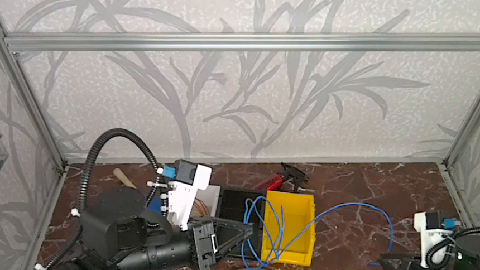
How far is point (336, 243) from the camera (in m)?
1.056
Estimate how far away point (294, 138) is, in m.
1.224
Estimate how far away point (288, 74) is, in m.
1.063
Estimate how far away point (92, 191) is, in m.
1.171
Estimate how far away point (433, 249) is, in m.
0.635
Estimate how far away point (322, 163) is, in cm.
123.0
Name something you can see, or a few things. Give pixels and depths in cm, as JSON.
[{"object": "aluminium frame profile", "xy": [15, 43], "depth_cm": 95.7}]
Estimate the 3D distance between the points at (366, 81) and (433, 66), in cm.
16.8
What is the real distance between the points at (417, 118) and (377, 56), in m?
0.254
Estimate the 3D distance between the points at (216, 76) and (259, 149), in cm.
27.9
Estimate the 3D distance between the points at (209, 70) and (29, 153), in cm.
54.4
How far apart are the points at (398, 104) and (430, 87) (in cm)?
8.8
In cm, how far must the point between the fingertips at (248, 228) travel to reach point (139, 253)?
16.4
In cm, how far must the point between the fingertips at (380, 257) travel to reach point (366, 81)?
53.0
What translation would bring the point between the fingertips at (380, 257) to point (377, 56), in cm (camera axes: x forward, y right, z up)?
27.5, 8.7, 46.2
